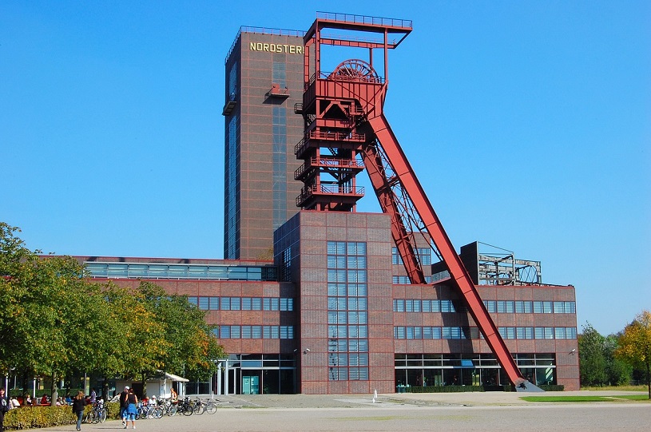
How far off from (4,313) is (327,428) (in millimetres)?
14847

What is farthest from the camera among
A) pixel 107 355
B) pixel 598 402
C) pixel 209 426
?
pixel 598 402

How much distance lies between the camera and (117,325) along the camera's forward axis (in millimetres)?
46594

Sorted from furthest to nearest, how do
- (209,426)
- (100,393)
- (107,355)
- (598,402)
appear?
(100,393)
(598,402)
(107,355)
(209,426)

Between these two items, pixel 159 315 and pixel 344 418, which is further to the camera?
pixel 159 315

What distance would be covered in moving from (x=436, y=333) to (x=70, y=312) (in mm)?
45517

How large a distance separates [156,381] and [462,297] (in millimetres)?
33407

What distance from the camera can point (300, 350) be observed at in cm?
7462

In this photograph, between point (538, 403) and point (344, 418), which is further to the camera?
point (538, 403)

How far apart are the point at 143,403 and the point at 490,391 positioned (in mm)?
43055

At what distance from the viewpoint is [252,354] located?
76000 millimetres

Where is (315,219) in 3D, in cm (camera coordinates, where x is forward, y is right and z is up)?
(7569, -95, -37)

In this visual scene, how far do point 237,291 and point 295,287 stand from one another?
5.39m

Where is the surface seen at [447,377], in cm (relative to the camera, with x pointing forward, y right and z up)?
(7981, 1181, -1559)

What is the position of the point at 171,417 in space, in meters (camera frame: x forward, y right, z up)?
(46.25, -8.63, -11.27)

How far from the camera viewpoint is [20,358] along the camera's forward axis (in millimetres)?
36781

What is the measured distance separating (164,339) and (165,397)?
3.91 meters

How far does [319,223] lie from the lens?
75.8 meters

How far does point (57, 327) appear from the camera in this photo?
39.5 m

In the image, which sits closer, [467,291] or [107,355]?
[107,355]

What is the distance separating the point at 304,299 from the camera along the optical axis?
75188mm

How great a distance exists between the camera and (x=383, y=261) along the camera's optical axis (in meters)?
77.1

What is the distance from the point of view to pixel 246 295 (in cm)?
7631
